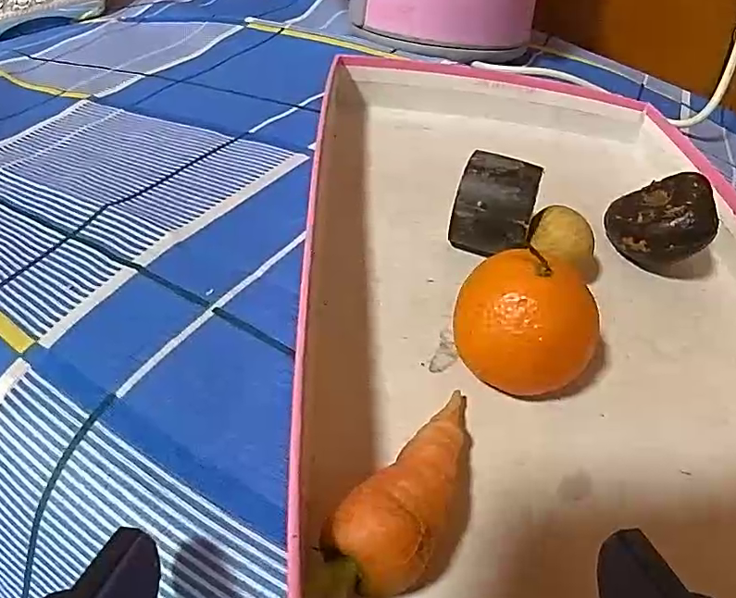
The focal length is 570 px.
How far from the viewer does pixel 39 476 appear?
5.19 inches

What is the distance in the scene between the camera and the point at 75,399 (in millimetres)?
144

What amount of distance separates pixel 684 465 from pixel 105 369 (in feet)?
0.565

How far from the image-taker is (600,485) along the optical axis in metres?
0.137

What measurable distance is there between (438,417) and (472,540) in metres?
0.033

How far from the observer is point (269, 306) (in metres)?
0.178

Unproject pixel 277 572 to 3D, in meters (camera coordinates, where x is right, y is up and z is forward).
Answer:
(-0.021, -0.062, 0.118)

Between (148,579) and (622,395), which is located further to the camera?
(622,395)

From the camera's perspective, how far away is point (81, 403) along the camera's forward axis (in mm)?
144

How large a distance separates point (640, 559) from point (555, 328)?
66 mm

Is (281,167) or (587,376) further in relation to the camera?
(281,167)

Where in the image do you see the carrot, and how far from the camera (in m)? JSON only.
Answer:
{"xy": [404, 512], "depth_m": 0.106}

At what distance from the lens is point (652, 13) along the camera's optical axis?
0.454 m

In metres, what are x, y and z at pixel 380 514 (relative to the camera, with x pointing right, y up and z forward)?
(0.002, -0.041, 0.104)

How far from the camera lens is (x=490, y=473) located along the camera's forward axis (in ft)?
0.451

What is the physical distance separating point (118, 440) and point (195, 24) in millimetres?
425

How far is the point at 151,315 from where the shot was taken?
0.171 m

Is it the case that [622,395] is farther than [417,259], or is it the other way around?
[417,259]
